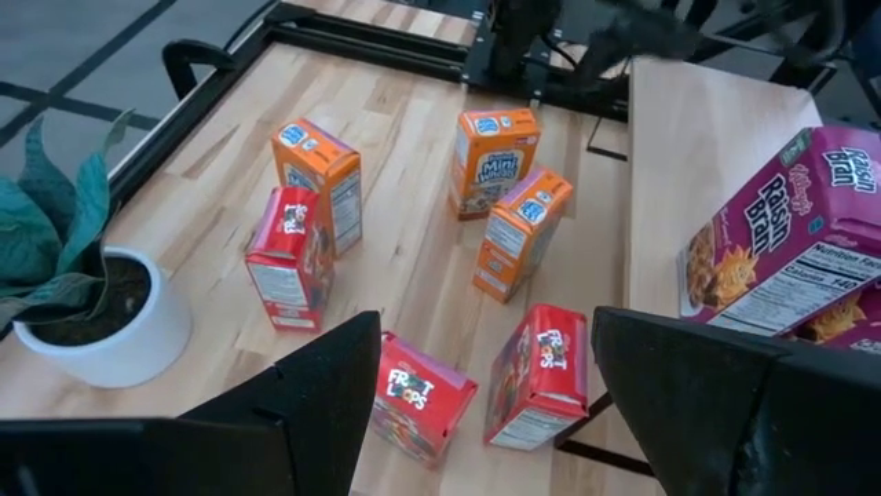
(1) Turning the photo upside down by flipping it top to bottom, on which side would the magenta Raisin Bran cereal box at (781,255) appear, right or left? Return JSON.
Solution: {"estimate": "right"}
(2) Relative to the magenta Raisin Bran cereal box at (781,255), is the camera's pointing error a leftward one? Return JSON.
Solution: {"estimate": "yes"}
